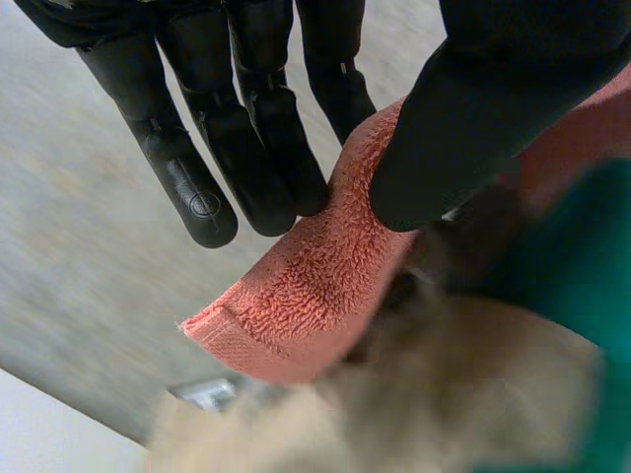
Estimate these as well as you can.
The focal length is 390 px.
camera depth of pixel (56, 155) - 54.0 cm.
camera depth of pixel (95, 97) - 54.4 cm.
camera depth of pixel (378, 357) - 23.0 cm.
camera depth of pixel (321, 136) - 61.0 cm.
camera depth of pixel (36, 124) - 53.2 cm.
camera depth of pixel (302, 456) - 19.5 cm.
